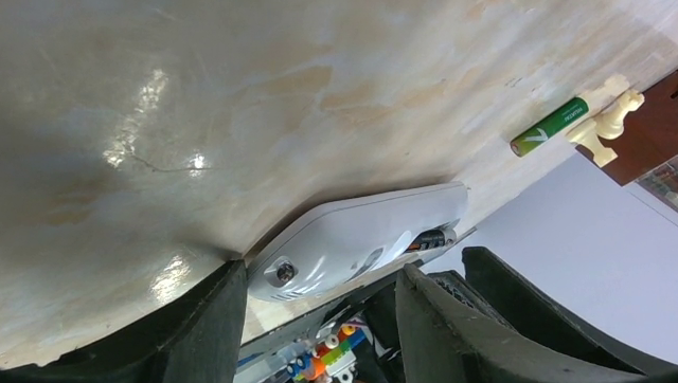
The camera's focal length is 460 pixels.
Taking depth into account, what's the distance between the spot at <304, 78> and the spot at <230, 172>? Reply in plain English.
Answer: I get 2.6 cm.
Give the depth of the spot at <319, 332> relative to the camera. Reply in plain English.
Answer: The camera is 58.0 cm from the spot at <319, 332>.
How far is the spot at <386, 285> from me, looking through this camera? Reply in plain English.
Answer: Somewhere near 54.2 cm.
